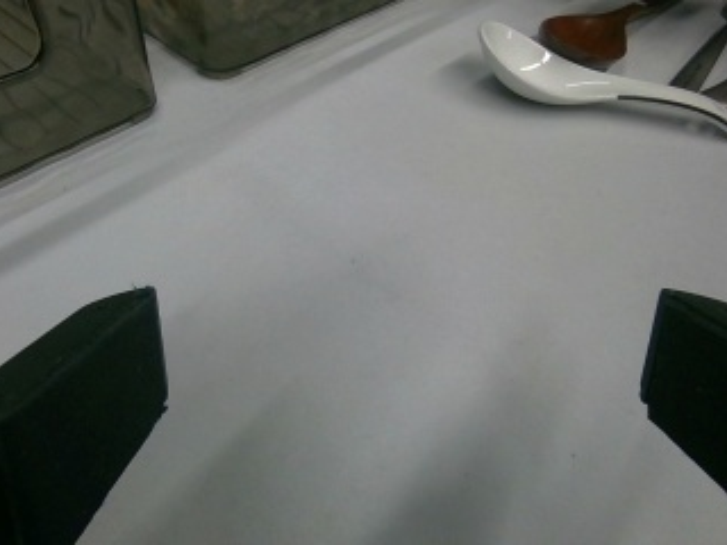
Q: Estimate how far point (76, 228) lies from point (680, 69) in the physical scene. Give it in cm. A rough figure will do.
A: Around 30 cm.
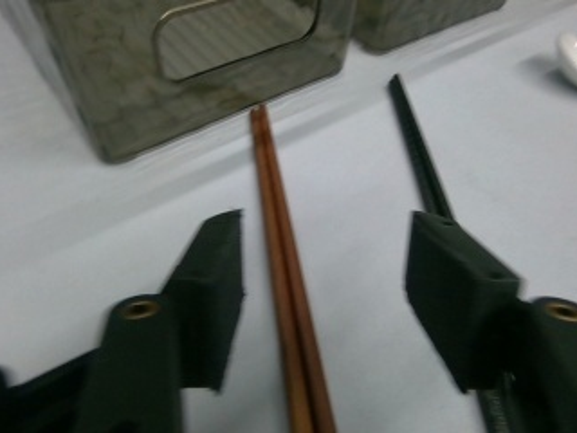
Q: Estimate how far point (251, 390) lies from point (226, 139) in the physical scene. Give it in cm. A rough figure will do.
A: Around 12 cm.
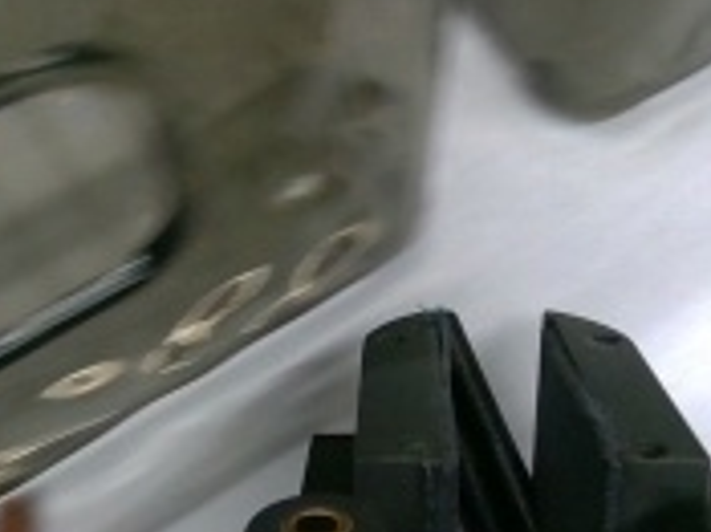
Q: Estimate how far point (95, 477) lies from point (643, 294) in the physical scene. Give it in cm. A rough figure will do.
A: Around 8 cm.
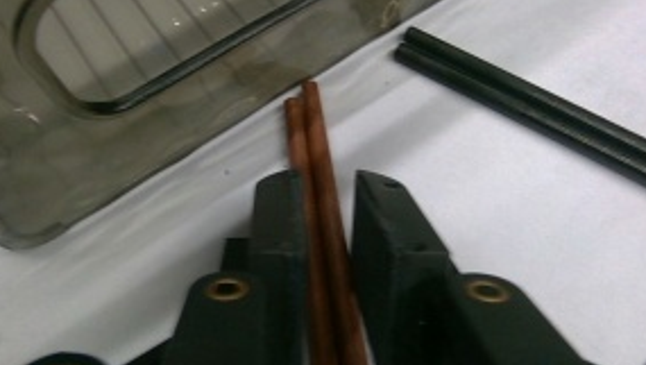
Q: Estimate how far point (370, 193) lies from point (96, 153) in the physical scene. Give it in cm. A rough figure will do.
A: Around 6 cm.
